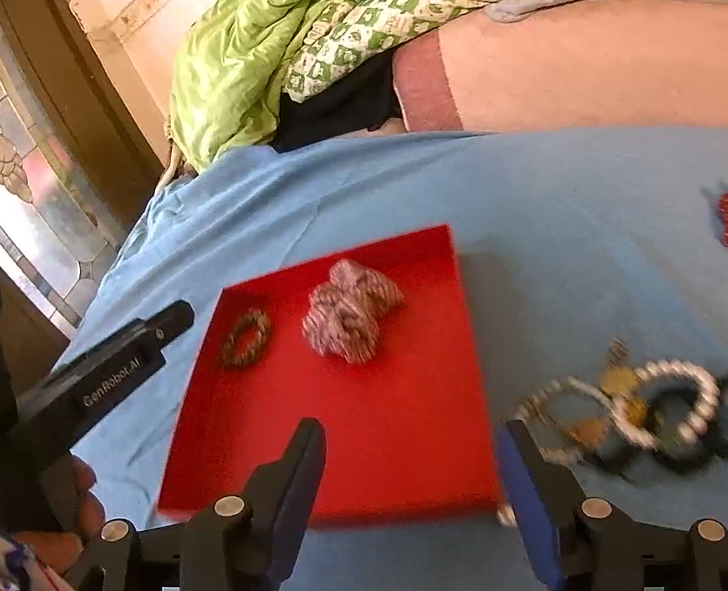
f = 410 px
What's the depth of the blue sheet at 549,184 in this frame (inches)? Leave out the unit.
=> 15.5
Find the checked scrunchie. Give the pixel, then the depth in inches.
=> 352,316, 12.2 inches
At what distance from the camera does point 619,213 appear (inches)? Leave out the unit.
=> 12.8
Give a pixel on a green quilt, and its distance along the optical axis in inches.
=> 312,19, 23.9 inches
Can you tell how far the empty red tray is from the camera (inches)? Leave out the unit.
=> no empty red tray in view
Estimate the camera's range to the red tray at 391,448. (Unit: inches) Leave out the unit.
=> 9.9
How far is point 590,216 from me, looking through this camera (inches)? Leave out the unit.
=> 13.2
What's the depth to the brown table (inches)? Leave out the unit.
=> no brown table visible
